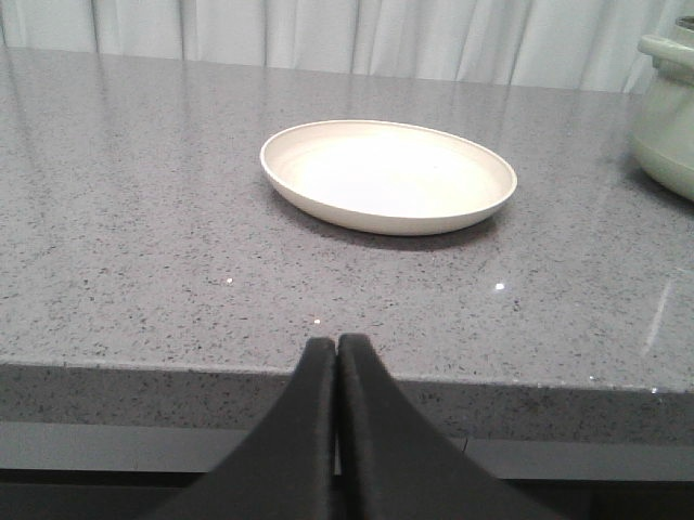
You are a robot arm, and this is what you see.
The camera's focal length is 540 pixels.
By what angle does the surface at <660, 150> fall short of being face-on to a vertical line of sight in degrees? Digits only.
88
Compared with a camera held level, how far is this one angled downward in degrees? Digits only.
31
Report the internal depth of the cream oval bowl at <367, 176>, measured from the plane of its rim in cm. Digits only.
2.4
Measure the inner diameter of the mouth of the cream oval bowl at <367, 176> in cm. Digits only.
19.1
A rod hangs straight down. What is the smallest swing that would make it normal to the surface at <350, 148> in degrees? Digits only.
15
